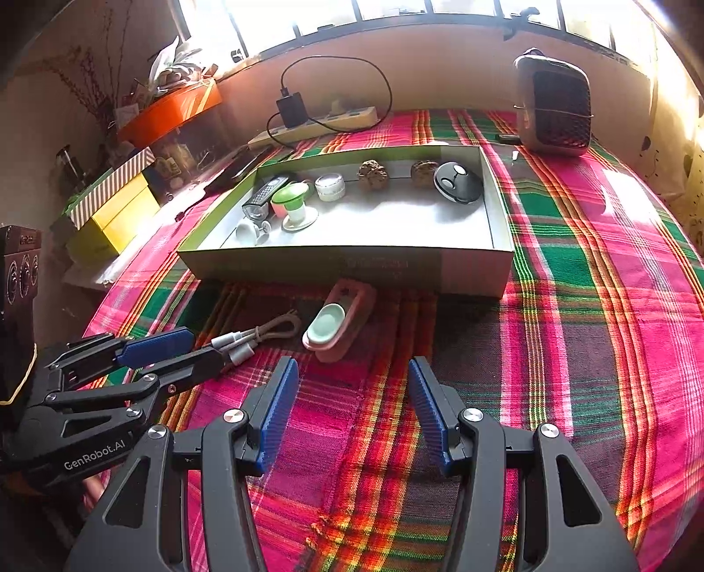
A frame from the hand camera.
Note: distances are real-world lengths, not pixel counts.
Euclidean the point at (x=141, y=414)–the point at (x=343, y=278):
12.8 centimetres.
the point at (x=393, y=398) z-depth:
12.0 centimetres.
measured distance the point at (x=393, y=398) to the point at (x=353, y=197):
18.3 centimetres.
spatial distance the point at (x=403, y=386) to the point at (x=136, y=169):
57.3 centimetres.
